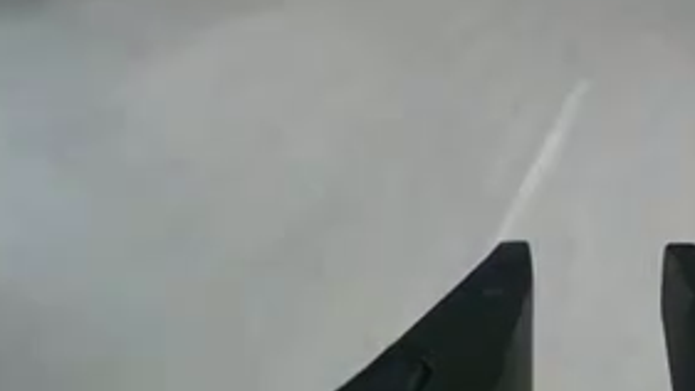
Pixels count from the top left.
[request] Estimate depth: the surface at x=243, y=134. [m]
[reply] 0.247 m.
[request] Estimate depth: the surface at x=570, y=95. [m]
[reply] 0.249 m.
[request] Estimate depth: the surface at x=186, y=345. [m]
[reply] 0.208 m.
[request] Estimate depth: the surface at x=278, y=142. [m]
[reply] 0.245 m.
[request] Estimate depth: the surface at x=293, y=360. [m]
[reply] 0.203 m.
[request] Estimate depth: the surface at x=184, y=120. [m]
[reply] 0.252 m.
